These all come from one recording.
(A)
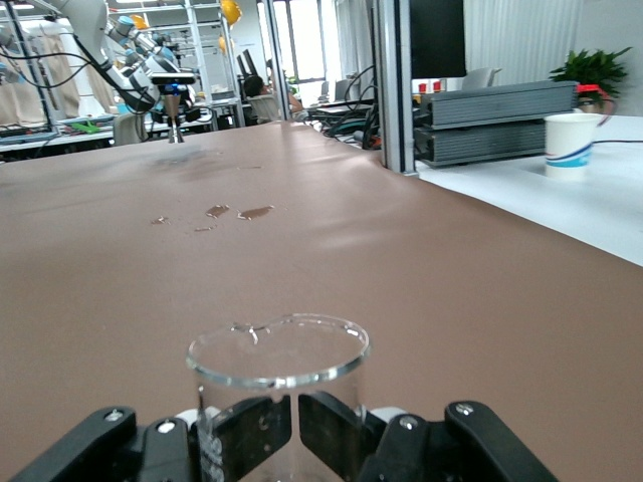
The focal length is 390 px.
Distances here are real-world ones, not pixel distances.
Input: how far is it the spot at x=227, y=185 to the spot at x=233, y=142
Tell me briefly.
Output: Around 60.2cm.
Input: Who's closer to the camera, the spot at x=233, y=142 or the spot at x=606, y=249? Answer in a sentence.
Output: The spot at x=606, y=249 is in front.
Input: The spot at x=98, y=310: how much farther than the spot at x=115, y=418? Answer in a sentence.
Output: Depth difference is 23.3cm.
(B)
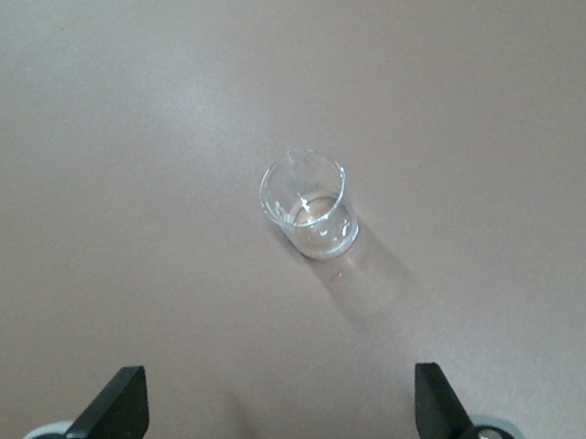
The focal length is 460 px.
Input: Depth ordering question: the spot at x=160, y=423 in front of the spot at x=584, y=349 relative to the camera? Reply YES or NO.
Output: NO
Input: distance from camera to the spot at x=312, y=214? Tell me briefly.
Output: Roughly 29.4cm from the viewpoint.
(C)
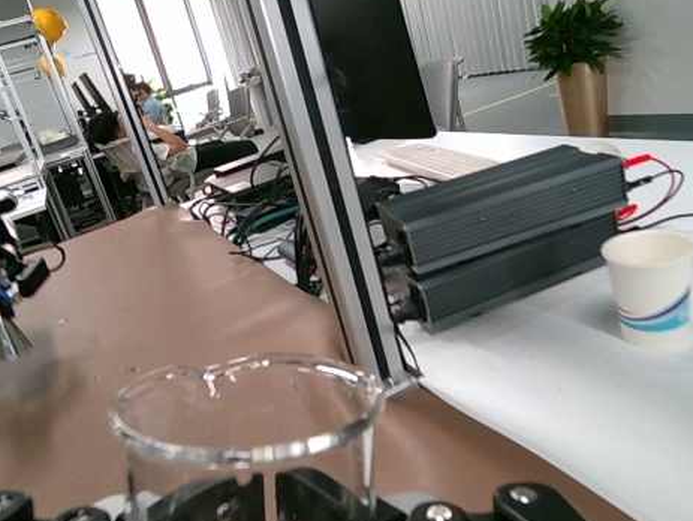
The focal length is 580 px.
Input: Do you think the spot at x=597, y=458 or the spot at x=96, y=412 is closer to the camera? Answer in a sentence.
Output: That would be the spot at x=597, y=458.
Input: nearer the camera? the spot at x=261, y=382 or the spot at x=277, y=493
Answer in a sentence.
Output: The spot at x=277, y=493 sits closer.
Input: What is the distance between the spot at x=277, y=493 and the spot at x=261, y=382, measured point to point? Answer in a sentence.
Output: That's roughly 4.1cm.
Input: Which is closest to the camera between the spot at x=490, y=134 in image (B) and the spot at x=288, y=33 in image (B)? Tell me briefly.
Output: the spot at x=490, y=134 in image (B)
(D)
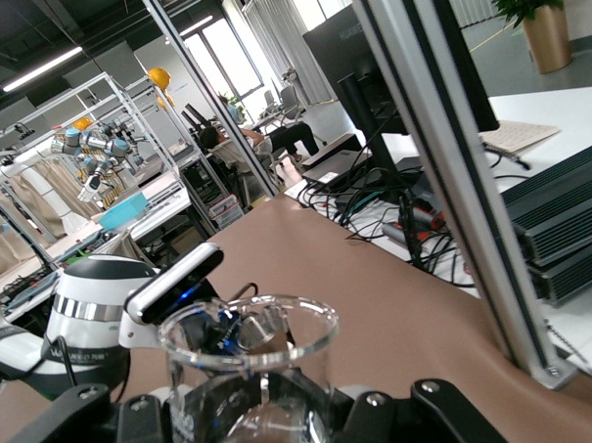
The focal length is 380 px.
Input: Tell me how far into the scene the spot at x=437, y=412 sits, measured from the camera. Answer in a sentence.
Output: The spot at x=437, y=412 sits about 9.2cm away.
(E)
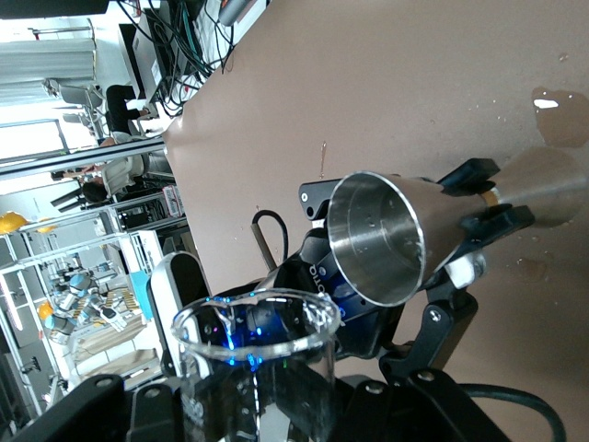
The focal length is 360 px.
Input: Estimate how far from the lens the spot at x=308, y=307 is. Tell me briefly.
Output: 13.0cm or so.
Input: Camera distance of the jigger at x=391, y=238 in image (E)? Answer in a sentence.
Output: The jigger at x=391, y=238 in image (E) sits about 17.5cm away.
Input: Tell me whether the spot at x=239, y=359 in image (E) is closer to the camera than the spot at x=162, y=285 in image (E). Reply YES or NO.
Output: YES
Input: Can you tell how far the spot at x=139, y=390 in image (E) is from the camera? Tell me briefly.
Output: Roughly 10.2cm.
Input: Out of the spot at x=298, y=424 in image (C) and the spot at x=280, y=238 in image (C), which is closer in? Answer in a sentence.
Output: The spot at x=298, y=424 in image (C) is closer.
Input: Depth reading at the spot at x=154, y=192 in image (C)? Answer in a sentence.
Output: I'd say 151.1cm.
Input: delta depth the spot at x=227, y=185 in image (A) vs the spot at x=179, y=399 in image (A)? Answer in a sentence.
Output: My estimate is 48.6cm.
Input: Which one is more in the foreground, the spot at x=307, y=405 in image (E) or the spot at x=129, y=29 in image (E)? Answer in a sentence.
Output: The spot at x=307, y=405 in image (E) is in front.
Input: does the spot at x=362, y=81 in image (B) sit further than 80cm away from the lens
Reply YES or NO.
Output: NO
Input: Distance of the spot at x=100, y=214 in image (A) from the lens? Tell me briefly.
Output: About 62.8cm from the camera.
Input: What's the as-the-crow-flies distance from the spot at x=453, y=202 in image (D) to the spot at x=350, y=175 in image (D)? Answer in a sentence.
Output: The distance is about 82.2cm.
